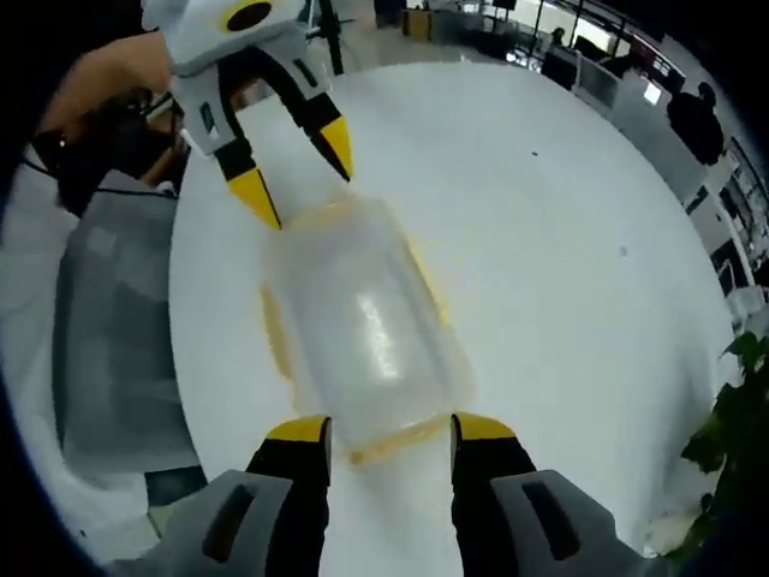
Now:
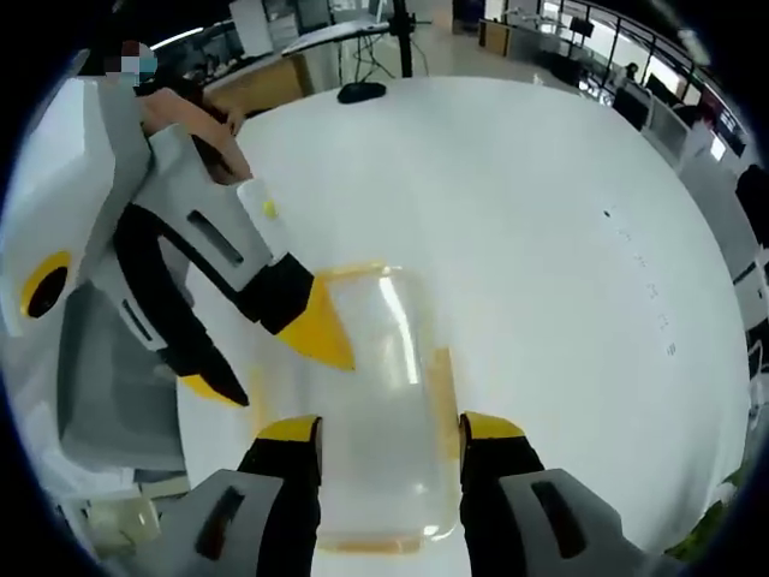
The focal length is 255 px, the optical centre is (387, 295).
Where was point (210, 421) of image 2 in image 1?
[216, 387]
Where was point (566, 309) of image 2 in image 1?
[514, 219]
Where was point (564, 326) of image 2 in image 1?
[515, 231]
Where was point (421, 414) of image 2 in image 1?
[413, 315]
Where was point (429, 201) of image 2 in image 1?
[381, 159]
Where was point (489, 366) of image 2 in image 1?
[460, 266]
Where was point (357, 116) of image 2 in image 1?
hidden
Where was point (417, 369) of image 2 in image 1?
[400, 279]
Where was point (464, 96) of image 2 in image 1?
[398, 79]
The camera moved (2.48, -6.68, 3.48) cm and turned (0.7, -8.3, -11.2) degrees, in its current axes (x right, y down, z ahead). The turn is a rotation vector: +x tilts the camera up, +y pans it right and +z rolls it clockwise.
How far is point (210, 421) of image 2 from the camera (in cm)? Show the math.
In image 1: (216, 387)
Lens distortion: too large to triangulate
Estimated depth ≈ 19.3 cm
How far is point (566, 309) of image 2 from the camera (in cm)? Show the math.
In image 1: (514, 219)
Lens distortion: too large to triangulate
Estimated depth ≈ 20.7 cm
